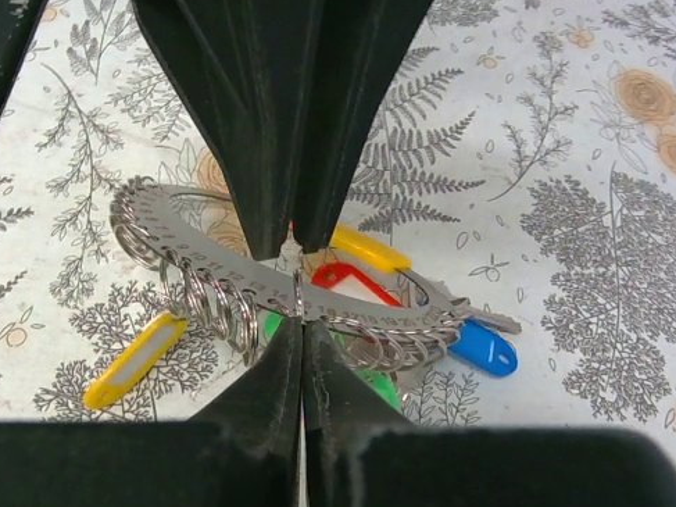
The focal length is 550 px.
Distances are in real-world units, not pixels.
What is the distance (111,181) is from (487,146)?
184 mm

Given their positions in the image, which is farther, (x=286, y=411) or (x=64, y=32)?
(x=64, y=32)

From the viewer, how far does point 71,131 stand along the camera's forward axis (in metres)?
0.24

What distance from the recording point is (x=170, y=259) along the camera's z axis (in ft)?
0.52

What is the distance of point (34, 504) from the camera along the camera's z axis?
1.18 inches

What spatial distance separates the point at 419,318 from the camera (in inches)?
7.15

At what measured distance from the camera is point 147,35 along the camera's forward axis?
0.14 m

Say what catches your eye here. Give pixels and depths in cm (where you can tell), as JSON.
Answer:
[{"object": "loose yellow tag", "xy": [135, 360], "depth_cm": 18.4}, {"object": "small ring", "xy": [297, 291]}]

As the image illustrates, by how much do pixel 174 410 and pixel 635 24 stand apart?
0.35 m

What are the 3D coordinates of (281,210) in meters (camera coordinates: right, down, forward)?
(-0.014, -0.011, 0.136)

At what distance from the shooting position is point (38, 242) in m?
0.22

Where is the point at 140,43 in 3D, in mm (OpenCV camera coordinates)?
(-101, -107, 274)

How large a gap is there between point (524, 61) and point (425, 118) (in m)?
0.08

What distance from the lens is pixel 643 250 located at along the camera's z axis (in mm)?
270

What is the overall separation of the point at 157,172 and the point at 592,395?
8.34 inches

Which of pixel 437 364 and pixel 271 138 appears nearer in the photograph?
pixel 271 138

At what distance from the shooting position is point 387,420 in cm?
8.1
